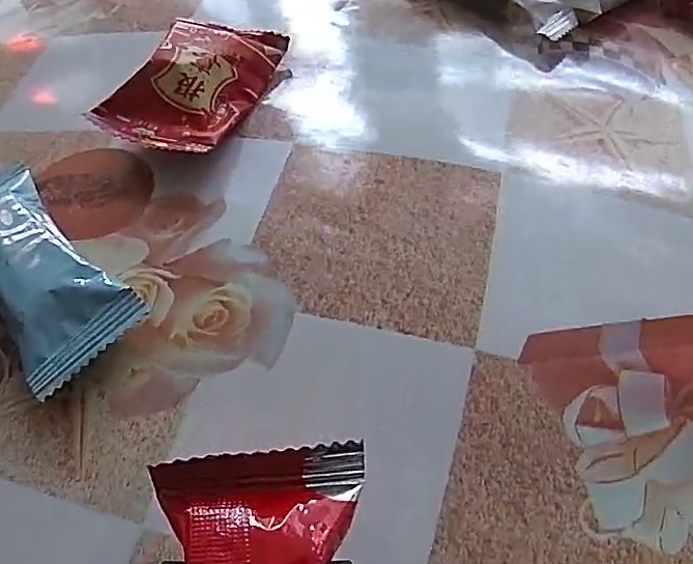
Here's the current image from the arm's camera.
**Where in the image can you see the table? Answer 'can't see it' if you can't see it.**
(x=561, y=248)

